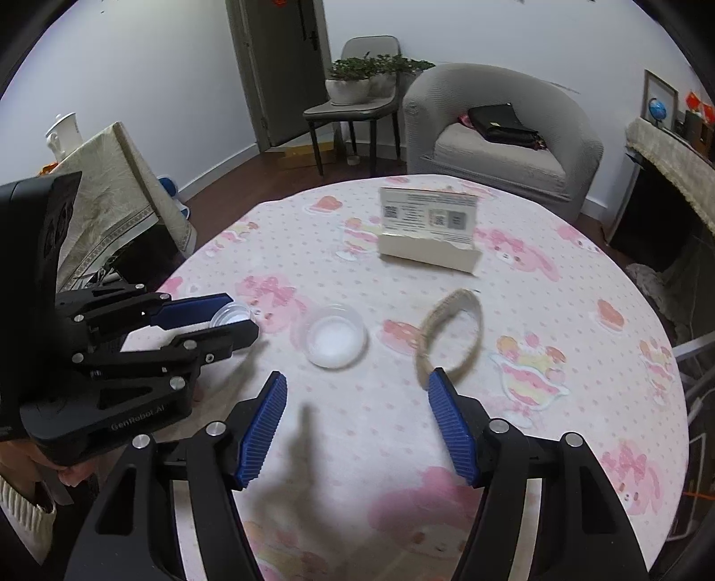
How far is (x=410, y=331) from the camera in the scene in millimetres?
165

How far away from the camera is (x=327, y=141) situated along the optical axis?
1.56 metres

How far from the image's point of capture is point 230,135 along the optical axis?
172.8 cm

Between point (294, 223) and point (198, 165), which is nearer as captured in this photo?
point (294, 223)

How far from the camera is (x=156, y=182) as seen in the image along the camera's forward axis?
480 millimetres

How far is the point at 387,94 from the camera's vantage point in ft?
3.65

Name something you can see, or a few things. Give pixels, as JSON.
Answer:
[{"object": "knit cuff", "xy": [20, 505]}]

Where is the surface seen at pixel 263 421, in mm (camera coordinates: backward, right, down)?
(-85, -32, 41)

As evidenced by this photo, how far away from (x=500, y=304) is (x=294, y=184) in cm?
154.4

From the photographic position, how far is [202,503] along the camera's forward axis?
42mm

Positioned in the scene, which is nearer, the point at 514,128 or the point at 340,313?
the point at 340,313

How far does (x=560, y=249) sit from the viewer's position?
7.85 inches

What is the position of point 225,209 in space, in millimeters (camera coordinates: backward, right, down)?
(-1411, -768, -540)

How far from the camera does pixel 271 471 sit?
0.12 m

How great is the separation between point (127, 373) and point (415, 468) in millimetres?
140

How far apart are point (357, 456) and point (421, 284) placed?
0.12m

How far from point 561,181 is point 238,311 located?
38.88 inches
